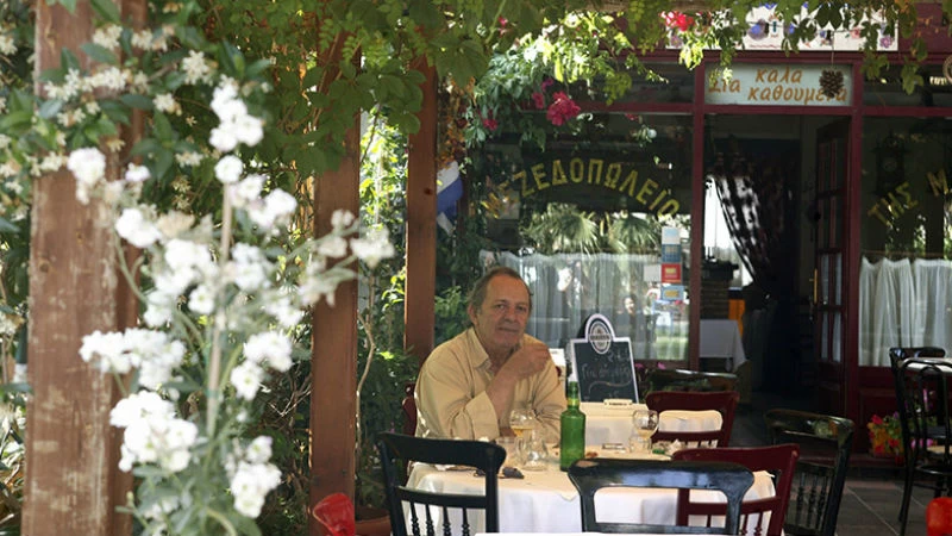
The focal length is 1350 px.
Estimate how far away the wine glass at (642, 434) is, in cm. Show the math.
Endpoints: (646, 409), (642, 453)
True size ≈ 15.2 cm
Size in the image = √((646 - 642)² + (453 - 409)²) = 44 px
Distance from the camera = focal length × true size / size in the image = 1350 × 15.2 / 44 = 466.4 cm
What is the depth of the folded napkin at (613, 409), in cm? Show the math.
Endpoints: (580, 407), (646, 409)
True size ≈ 29.2 cm
Size in the image = √((646 - 580)² + (409 - 407)²) = 66 px
Distance from the camera = focal length × true size / size in the image = 1350 × 29.2 / 66 = 597.3 cm
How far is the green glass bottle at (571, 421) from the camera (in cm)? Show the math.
Endpoints: (570, 383), (568, 470)
True size ≈ 28.2 cm
Size in the image = √((570 - 568)² + (470 - 383)²) = 87 px
Distance from the camera = focal length × true size / size in the image = 1350 × 28.2 / 87 = 437.6 cm
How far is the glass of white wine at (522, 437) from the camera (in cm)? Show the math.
Endpoints: (522, 409), (522, 465)
True size ≈ 18.6 cm
Size in the image = 465 - 409 = 56 px
Distance from the camera = focal length × true size / size in the image = 1350 × 18.6 / 56 = 448.4 cm
